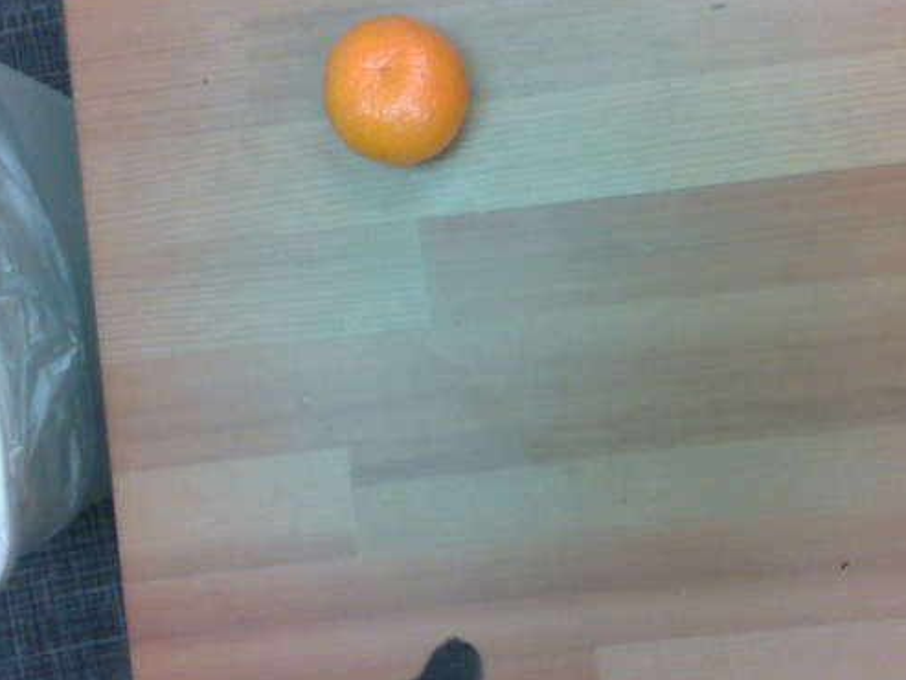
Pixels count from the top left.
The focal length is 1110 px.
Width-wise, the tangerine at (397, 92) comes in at 0.051 m.
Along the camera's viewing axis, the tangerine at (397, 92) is 0.390 m out.
